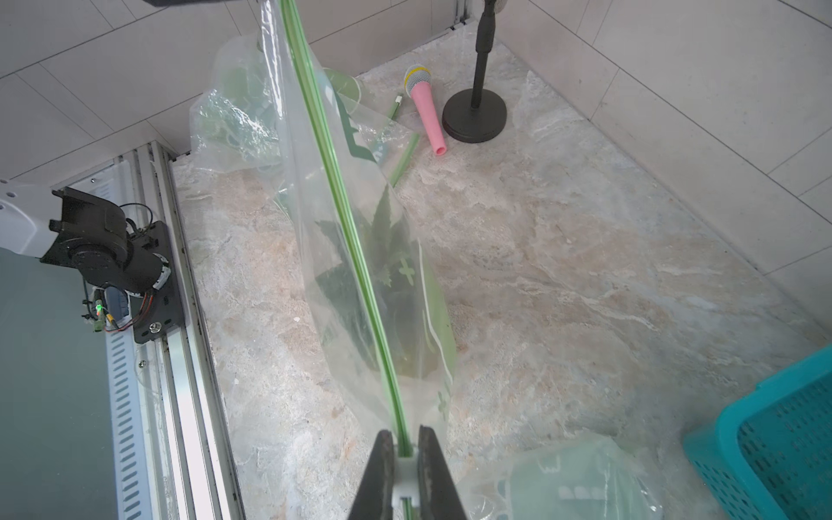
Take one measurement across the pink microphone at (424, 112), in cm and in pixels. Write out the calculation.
True size ~ 15.9 cm
Edges: (414, 66), (433, 150)
Apparent size = sqrt((433 - 414)**2 + (150 - 66)**2) = 86 px
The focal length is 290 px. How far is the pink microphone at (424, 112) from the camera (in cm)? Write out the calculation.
Depth = focal length * true size / apparent size = 290 * 15.9 / 86 = 53.6 cm
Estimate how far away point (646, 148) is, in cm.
44.3
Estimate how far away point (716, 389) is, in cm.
34.2
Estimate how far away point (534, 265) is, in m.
0.427
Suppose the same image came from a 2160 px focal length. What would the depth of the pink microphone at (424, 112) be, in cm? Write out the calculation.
Depth = focal length * true size / apparent size = 2160 * 15.9 / 86 = 399.3 cm
